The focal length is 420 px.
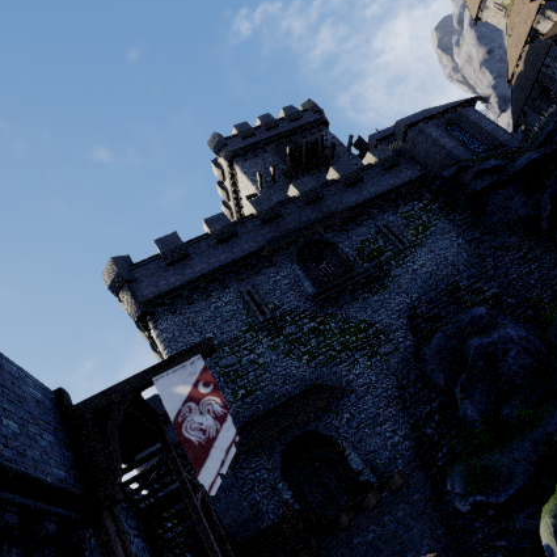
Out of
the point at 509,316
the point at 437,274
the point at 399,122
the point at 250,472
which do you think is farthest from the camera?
the point at 399,122

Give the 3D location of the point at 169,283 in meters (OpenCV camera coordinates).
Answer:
(-5.76, 0.36, 23.34)

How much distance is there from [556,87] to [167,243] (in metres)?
31.3

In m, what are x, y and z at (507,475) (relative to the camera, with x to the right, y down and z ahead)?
(7.11, 6.07, 11.92)

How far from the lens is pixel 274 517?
53.2 ft

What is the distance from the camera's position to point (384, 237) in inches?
982

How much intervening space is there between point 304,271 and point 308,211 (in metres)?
4.13

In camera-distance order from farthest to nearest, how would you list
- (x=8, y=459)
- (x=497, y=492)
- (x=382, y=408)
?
1. (x=382, y=408)
2. (x=497, y=492)
3. (x=8, y=459)

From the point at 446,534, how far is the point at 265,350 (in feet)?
36.8

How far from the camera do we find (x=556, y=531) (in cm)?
927

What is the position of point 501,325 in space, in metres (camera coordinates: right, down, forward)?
(9.45, 1.99, 16.85)

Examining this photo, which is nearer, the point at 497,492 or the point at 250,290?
the point at 497,492

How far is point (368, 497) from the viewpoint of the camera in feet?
46.7

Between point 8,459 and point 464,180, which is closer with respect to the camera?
point 8,459

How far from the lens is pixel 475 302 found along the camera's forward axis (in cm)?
2117

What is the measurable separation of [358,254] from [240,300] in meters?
7.31

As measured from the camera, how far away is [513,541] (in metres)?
12.7

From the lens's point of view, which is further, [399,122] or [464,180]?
[399,122]

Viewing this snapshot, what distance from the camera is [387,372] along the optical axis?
19.7 m

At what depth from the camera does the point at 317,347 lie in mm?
20761

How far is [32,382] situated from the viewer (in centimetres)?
836

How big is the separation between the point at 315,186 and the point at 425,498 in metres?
18.4

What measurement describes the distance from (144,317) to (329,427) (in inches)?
447
